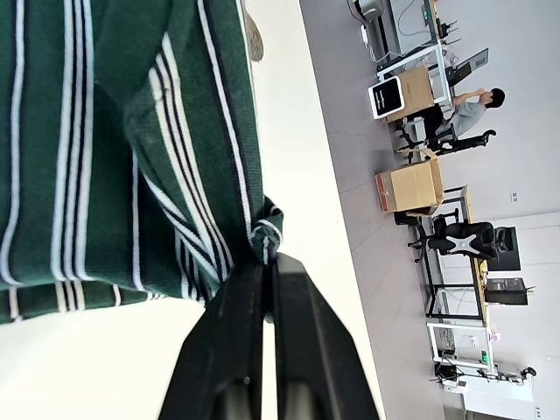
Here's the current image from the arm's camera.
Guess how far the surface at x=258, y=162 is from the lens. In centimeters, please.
9.5 cm
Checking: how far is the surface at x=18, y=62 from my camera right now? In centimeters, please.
10.2 cm
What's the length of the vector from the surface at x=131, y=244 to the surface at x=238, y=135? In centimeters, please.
5.3 cm
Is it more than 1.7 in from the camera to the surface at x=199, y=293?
yes
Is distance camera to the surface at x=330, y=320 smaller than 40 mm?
no
